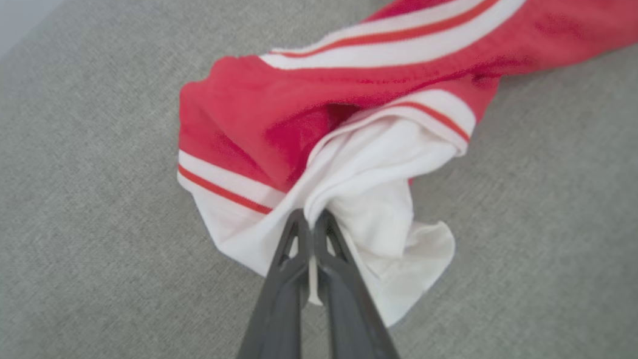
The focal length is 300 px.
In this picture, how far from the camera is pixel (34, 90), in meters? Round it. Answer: 0.20 m
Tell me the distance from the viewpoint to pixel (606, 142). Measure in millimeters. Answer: 143 mm
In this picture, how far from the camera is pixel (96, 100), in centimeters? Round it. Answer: 19 cm
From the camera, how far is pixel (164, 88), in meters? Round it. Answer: 0.18 m
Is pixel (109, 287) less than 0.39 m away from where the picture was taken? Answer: yes
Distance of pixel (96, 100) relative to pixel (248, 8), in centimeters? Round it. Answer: 12 cm
